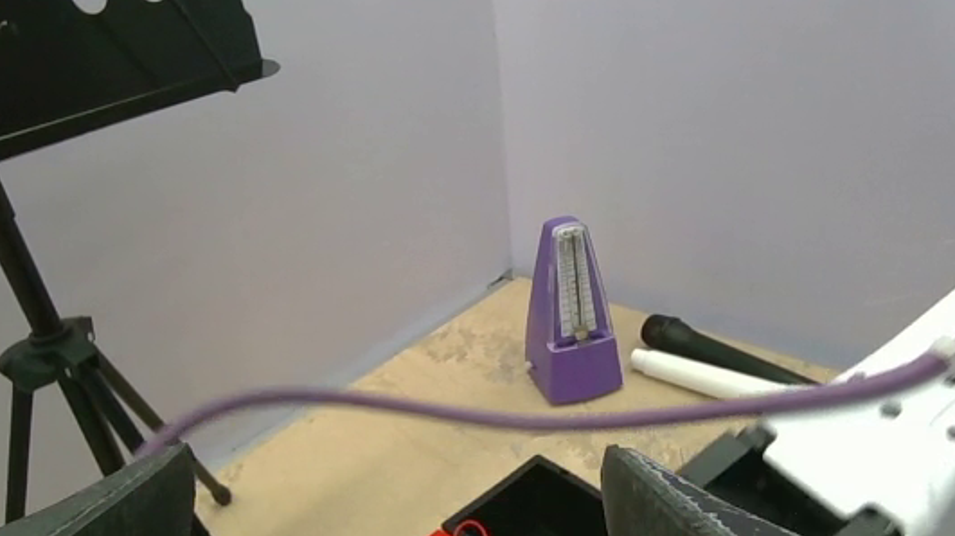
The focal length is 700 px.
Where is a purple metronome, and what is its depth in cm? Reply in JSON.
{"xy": [572, 349], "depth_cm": 79.1}
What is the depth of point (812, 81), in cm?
72.1
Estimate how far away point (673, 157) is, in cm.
86.8
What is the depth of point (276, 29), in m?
0.74
